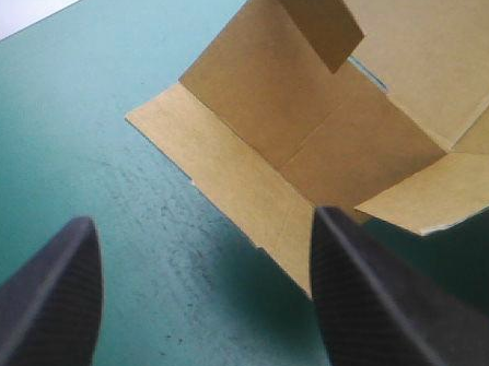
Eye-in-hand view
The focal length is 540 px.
Check the distance from my fingertips to the box seen at (x=412, y=122). [cm] Round it.
Answer: 33
